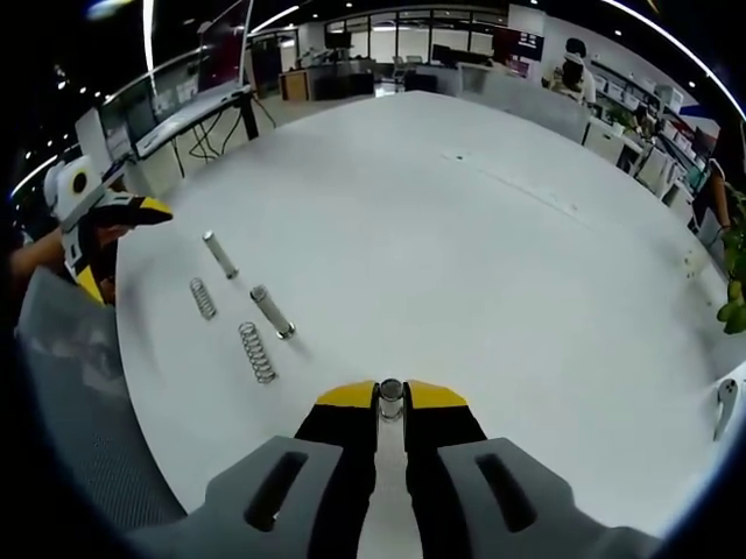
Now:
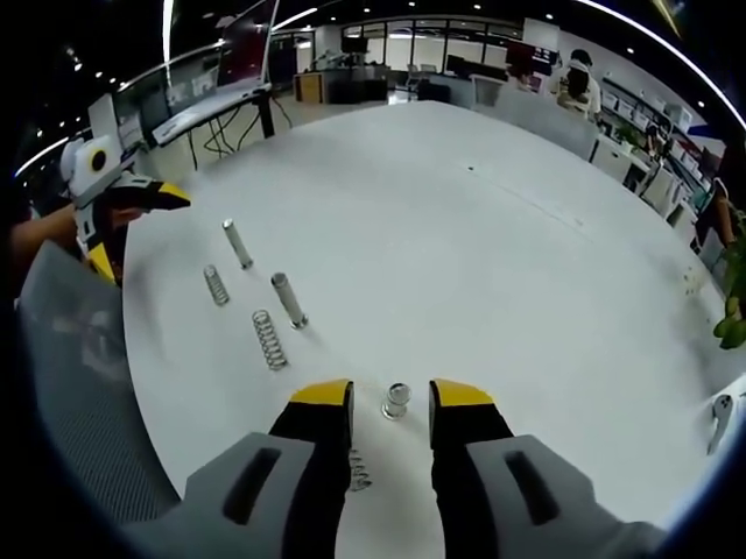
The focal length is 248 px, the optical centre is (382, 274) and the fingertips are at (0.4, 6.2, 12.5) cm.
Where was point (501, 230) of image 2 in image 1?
[494, 221]
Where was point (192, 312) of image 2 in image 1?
[183, 326]
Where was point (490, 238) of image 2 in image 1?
[481, 230]
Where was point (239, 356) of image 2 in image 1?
[229, 370]
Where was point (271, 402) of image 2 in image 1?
[262, 415]
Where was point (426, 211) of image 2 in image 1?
[413, 206]
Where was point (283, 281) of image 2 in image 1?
[263, 294]
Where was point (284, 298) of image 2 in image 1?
[267, 311]
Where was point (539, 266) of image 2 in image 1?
[534, 257]
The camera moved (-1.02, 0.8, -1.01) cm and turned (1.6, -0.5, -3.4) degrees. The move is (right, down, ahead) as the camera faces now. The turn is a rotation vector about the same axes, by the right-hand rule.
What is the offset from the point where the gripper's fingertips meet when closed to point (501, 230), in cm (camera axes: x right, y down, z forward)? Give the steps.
In image 1: (494, 221)
Lens distortion: small
With the camera's turn undone = (494, 221) rotated by (-1.6, 0.5, 3.4) degrees = (499, 235)
Disparity in y = 235 - 230 = 5 px, too small to triangulate
Depth: about 28.7 cm
Right of the camera: about 15.2 cm
Down from the camera: about -5.7 cm
From the fingertips = (right, down, depth) - fingertips = (15.2, -5.7, 28.7) - (0.4, 6.2, 12.5) = (14.8, -11.9, 16.2) cm
Is that point where the fingertips would close? no
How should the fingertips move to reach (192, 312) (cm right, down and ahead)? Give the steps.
In image 1: (183, 326)
Lens distortion: too large to triangulate
Depth: about 19.7 cm
Right of the camera: about -19.4 cm
Down from the camera: about 3.9 cm
From the fingertips = (right, down, depth) - fingertips = (-19.4, 3.9, 19.7) - (0.4, 6.2, 12.5) = (-19.8, -2.3, 7.2) cm
Is that point where the fingertips would close? no
